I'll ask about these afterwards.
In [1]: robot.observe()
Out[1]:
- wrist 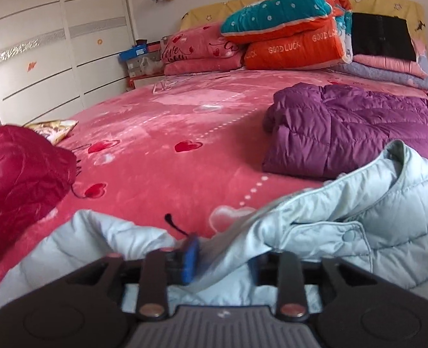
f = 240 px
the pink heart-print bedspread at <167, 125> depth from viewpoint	0.62 m
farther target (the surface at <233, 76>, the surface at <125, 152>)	the surface at <233, 76>
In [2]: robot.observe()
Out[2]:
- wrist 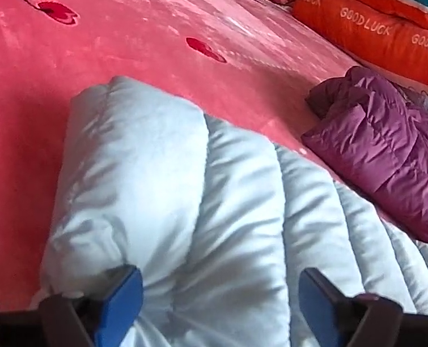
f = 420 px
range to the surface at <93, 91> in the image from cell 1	2.14 m
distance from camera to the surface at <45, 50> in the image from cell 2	0.30 m
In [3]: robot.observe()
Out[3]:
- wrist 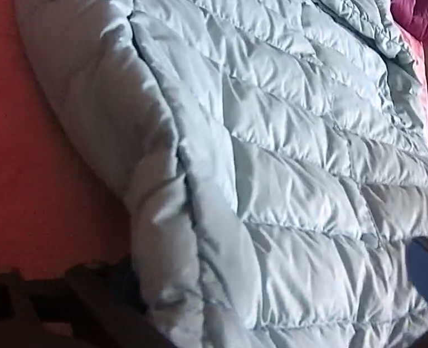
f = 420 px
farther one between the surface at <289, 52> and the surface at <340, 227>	the surface at <289, 52>
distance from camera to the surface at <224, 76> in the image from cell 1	1.21 m
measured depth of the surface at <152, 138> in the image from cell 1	0.56 m
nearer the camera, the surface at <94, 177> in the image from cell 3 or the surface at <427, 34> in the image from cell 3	the surface at <94, 177> in the image from cell 3
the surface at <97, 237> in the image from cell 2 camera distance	0.14 m
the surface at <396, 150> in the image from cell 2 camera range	0.40 m
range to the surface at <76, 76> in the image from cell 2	0.30 m
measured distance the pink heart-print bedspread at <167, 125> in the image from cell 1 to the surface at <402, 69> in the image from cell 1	1.16 m
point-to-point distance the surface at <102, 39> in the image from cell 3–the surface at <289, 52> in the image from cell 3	0.16 m
